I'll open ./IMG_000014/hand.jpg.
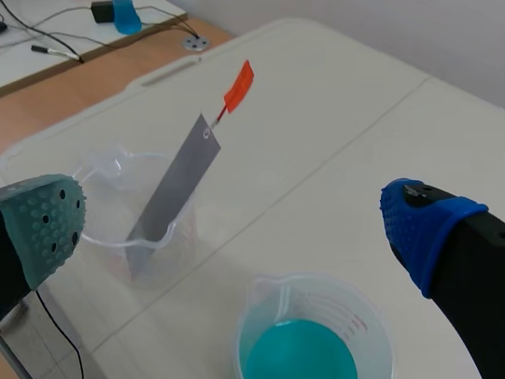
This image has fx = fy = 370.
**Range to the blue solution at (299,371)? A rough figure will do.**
around 27 cm

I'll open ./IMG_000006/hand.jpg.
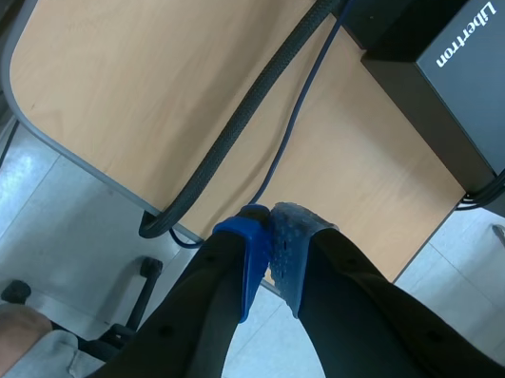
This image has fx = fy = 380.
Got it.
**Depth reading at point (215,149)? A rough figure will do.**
around 32 cm

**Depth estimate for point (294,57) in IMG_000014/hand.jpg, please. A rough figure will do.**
around 55 cm

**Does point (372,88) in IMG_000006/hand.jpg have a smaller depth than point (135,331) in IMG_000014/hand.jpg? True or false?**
false

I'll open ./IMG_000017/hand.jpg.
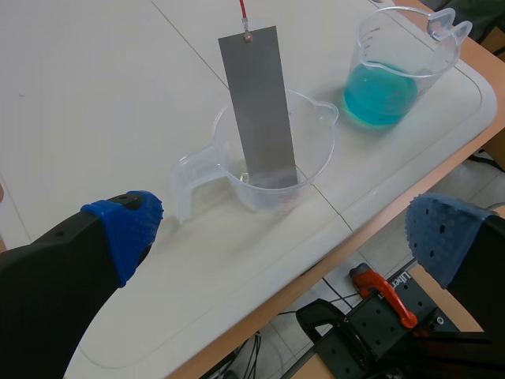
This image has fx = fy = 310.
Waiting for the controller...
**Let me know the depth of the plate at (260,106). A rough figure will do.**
around 25 cm

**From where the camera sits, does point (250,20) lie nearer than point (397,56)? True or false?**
false

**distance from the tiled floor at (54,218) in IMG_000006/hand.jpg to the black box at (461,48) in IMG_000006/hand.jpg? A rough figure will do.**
around 110 cm

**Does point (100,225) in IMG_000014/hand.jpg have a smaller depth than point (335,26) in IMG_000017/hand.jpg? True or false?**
true

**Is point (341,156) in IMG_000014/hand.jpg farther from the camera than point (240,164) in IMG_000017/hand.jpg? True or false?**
true

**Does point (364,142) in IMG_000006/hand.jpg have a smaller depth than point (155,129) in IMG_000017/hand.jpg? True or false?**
false

